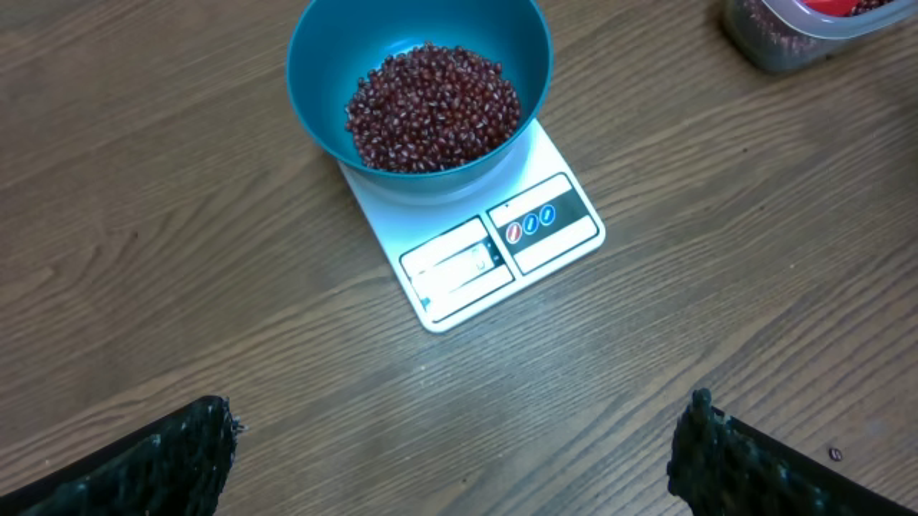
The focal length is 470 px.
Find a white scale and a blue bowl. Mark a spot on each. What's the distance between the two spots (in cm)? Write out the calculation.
White scale: at (479, 238), depth ≈ 34.4 cm
Blue bowl: at (352, 30), depth ≈ 33.4 cm
Difference in the image plane ≈ 17.6 cm
Depth difference = 34.4 − 33.4 = 1.0 cm
Total distance = √(difference in the image plane² + depth difference²) = √(17.6² + 1.0²) = 17.6 cm
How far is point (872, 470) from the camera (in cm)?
31.0
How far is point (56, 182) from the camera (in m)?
0.395
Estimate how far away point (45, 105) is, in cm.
41.8
